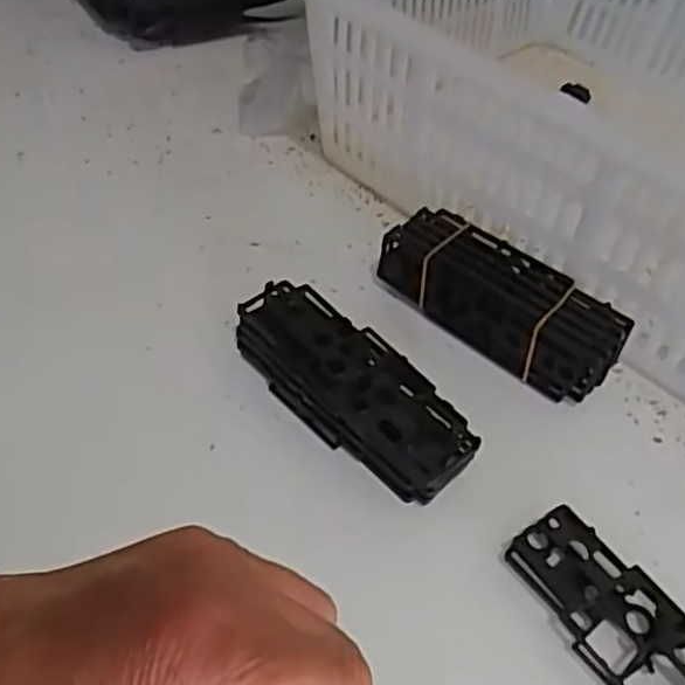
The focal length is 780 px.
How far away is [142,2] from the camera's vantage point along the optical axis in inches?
22.72

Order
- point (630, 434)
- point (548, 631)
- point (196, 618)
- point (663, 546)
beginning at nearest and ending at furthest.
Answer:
point (196, 618) < point (548, 631) < point (663, 546) < point (630, 434)

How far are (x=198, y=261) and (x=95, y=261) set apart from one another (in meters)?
0.06

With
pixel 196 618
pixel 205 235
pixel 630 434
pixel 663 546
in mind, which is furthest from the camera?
pixel 205 235

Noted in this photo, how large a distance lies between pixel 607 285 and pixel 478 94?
121mm

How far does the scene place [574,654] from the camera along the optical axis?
325mm

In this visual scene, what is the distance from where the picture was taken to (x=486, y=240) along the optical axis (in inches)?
16.92

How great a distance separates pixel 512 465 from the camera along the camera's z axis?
381 millimetres

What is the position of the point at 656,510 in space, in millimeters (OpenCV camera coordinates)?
(145, 76, 378)

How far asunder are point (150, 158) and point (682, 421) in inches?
14.36

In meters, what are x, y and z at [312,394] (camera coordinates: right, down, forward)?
(-0.014, 0.022, 0.360)

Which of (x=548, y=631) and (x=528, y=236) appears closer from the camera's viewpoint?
(x=548, y=631)

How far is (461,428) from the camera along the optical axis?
357 mm

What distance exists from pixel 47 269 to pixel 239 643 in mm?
309

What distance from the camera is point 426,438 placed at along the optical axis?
348mm

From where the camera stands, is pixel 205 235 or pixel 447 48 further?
pixel 205 235

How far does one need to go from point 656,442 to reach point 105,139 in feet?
1.29

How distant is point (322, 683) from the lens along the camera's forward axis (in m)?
0.18

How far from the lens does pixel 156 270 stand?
1.444 feet

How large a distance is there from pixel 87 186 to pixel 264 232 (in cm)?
12.2

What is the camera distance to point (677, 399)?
1.393ft

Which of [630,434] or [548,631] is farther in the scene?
[630,434]

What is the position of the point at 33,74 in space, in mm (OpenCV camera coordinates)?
(-233, -202, 558)
